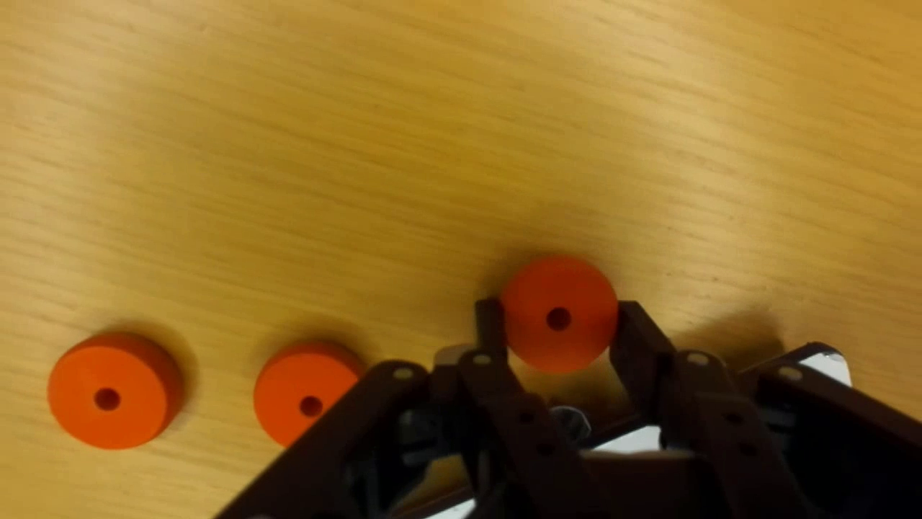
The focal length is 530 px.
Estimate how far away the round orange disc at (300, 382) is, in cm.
16.2
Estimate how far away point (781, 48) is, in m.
0.16
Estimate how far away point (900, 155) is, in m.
0.17
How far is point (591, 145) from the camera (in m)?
0.16
